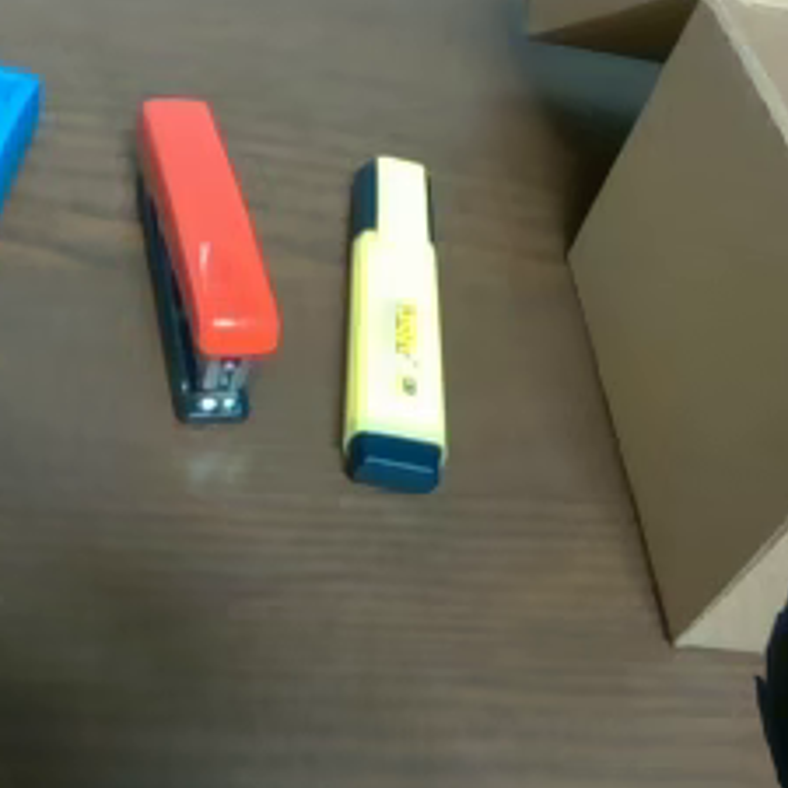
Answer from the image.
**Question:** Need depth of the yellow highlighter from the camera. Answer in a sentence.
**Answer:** The distance between the lens and the yellow highlighter is 12 inches.

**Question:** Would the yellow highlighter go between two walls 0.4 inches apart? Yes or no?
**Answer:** No.

